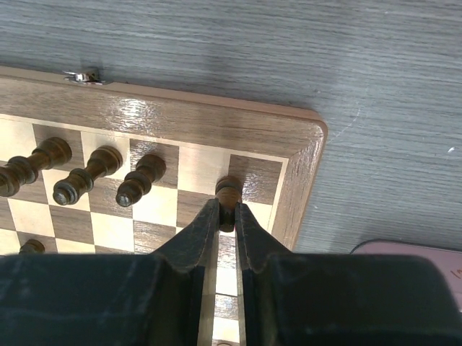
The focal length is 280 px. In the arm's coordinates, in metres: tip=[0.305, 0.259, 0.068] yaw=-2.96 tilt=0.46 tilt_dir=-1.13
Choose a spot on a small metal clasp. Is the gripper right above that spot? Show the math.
Small metal clasp: at (85, 77)
Spot straight below the gripper: (230, 192)
Error right in the picture ~ -0.090 m
Error up in the picture ~ 0.059 m
Picture right, in the arm's axes = (cos(yaw), sin(yaw)) = (cos(-2.96), sin(-2.96)) = (-0.984, -0.181)
Picture up, in the arm's axes = (-sin(yaw), cos(yaw)) = (0.181, -0.984)
Move = error right * picture right + error up * picture up = -0.090 * (-0.984, -0.181) + 0.059 * (0.181, -0.984) = (0.099, -0.042) m
Target = tip + move = (0.305, 0.259) + (0.099, -0.042) = (0.404, 0.217) m
Length of the move = sqrt(0.099**2 + (-0.042)**2) = 0.108 m
Lined up (within 0.02 m)? 0.108 >= 0.02, so no
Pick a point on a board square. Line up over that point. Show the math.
Board square: at (258, 174)
Spot straight below the gripper: (230, 192)
Error right in the picture ~ 0.014 m
Error up in the picture ~ 0.007 m
Picture right, in the arm's axes = (cos(yaw), sin(yaw)) = (cos(-2.96), sin(-2.96)) = (-0.984, -0.181)
Picture up, in the arm's axes = (-sin(yaw), cos(yaw)) = (0.181, -0.984)
Move = error right * picture right + error up * picture up = 0.014 * (-0.984, -0.181) + 0.007 * (0.181, -0.984) = (-0.013, -0.009) m
Target = tip + move = (0.305, 0.259) + (-0.013, -0.009) = (0.292, 0.250) m
Length of the move = sqrt((-0.013)**2 + (-0.009)**2) = 0.016 m
Lined up before the move (within 0.02 m)? 0.016 < 0.02, so yes
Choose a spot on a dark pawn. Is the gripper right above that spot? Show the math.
Dark pawn: at (151, 167)
Spot straight below the gripper: (230, 192)
Error right in the picture ~ -0.046 m
Error up in the picture ~ 0.013 m
Picture right, in the arm's axes = (cos(yaw), sin(yaw)) = (cos(-2.96), sin(-2.96)) = (-0.984, -0.181)
Picture up, in the arm's axes = (-sin(yaw), cos(yaw)) = (0.181, -0.984)
Move = error right * picture right + error up * picture up = -0.046 * (-0.984, -0.181) + 0.013 * (0.181, -0.984) = (0.048, -0.004) m
Target = tip + move = (0.305, 0.259) + (0.048, -0.004) = (0.353, 0.255) m
Length of the move = sqrt(0.048**2 + (-0.004)**2) = 0.048 m
Lined up (within 0.02 m)? 0.048 >= 0.02, so no
